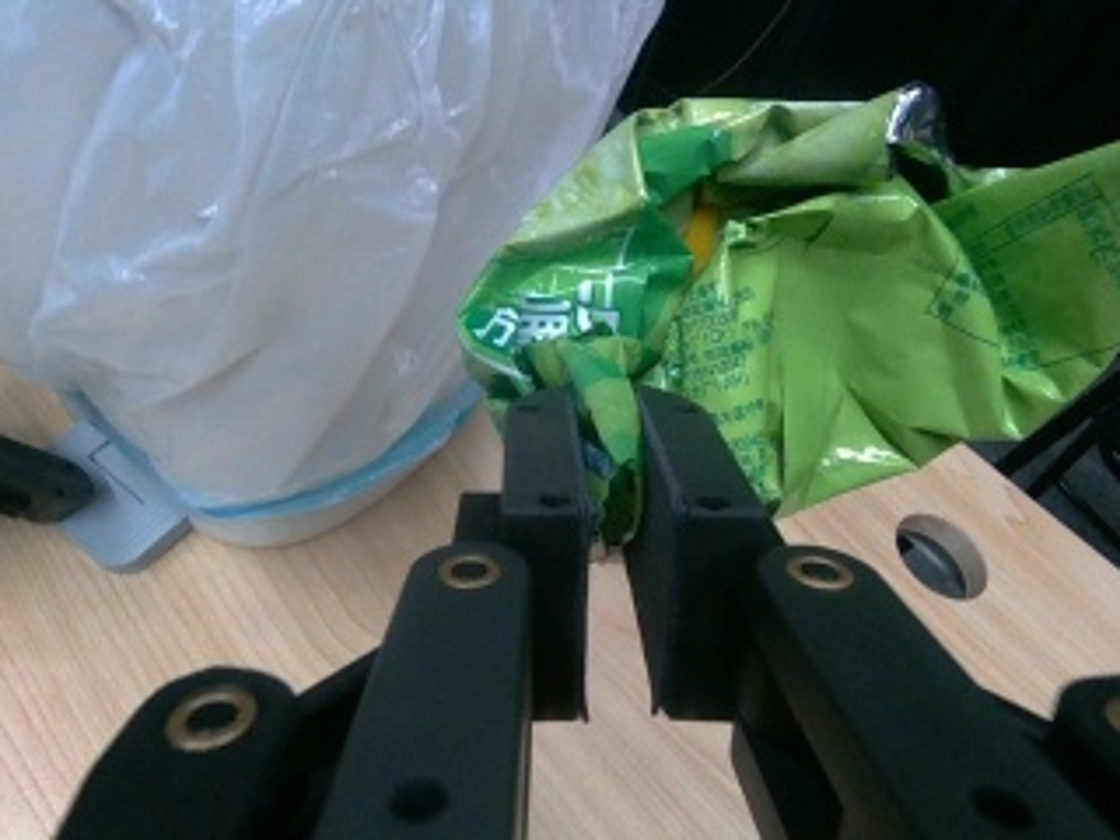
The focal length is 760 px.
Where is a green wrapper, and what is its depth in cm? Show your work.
Pixel: (908, 295)
Edge pixels: (805, 106), (869, 482)
Span in pixels = √((869 - 805)² + (482 - 106)²) = 381 px
Actual span ≈ 6.2 cm
Depth = focal length · actual span / span in pixels = 760 · 6.2 / 381 = 12.4 cm
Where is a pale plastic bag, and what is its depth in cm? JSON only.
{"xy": [211, 187], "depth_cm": 15.3}
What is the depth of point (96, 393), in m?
0.247
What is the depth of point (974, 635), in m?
0.366
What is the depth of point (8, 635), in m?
0.281
